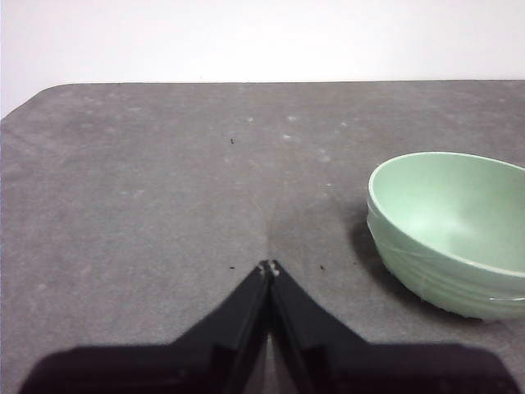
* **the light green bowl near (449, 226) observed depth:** 32.8 centimetres
